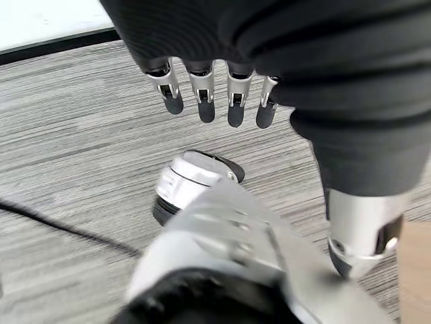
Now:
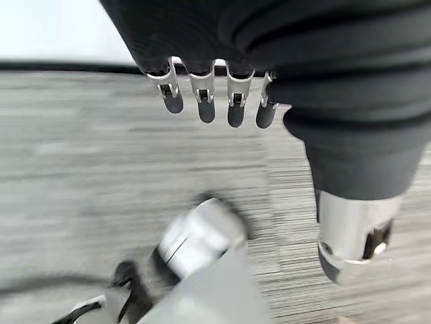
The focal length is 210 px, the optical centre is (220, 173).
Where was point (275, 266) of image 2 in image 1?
hidden
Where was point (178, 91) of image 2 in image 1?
on the gripper
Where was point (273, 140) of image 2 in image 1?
hidden
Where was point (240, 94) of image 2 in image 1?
on the gripper
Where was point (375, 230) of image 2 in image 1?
on the gripper
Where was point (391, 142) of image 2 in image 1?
on the gripper
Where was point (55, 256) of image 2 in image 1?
[131, 205]
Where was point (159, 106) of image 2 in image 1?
hidden
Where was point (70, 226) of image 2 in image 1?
[137, 178]
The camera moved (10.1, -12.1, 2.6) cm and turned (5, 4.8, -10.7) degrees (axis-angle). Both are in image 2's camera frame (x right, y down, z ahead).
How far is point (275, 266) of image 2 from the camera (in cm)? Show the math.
Match in image 1: hidden, so can't triangulate
Estimated depth ≈ 63.6 cm
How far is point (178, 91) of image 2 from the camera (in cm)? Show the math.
Match in image 1: it moves with the camera, so can't triangulate
Estimated depth ≈ 15.3 cm
